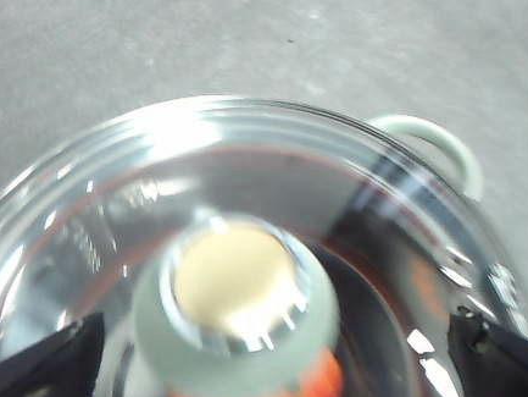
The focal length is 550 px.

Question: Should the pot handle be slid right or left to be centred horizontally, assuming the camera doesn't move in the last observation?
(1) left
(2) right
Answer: (1)

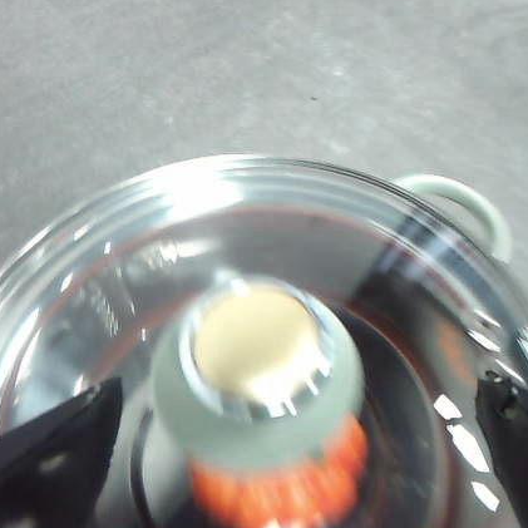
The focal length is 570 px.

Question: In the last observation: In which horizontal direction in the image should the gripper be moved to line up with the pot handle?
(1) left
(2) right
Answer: (2)

